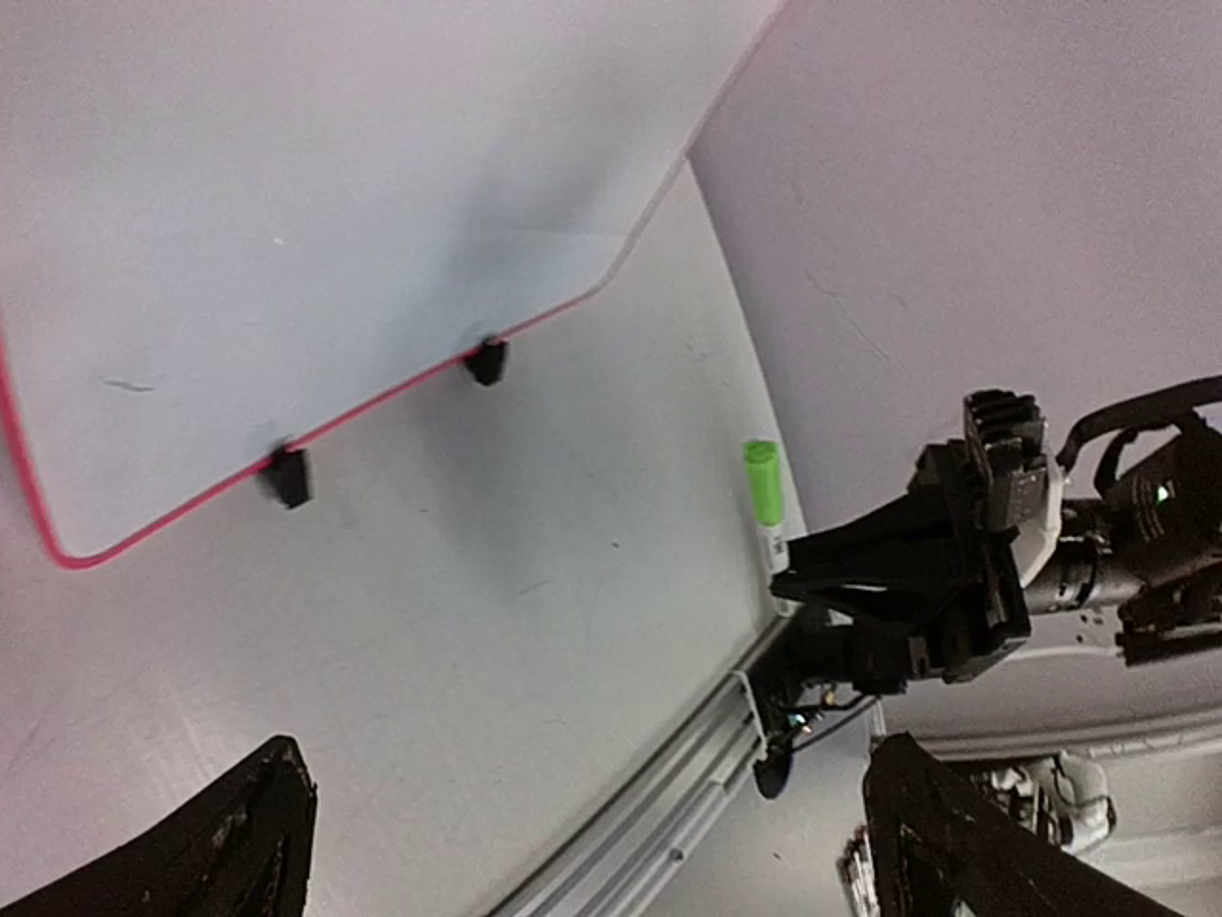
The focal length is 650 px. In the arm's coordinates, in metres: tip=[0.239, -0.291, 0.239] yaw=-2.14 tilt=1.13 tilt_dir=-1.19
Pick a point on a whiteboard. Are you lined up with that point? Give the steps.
Whiteboard: pixel (277, 205)
Spot straight below the gripper: (181, 690)
Error right in the picture ≈ -0.041 m, ignoring height (the point only appears right of the landing spot because of the viewpoint)
Error up in the picture ≈ 0.144 m
Picture right, in the arm's axes = (cos(yaw), sin(yaw)) = (cos(-2.14), sin(-2.14)) = (-0.539, -0.842)
Picture up, in the arm's axes = (-sin(yaw), cos(yaw)) = (0.842, -0.539)
Move = error right · picture right + error up · picture up = -0.041 · (-0.539, -0.842) + 0.144 · (0.842, -0.539) = (0.143, -0.043) m
Goal = tip + move = (0.239, -0.291) + (0.143, -0.043) = (0.382, -0.334) m
Length of the move = √(0.143² + (-0.043)²) = 0.149 m
Lined up (within 0.02 m)? 0.149 ≥ 0.02, so no
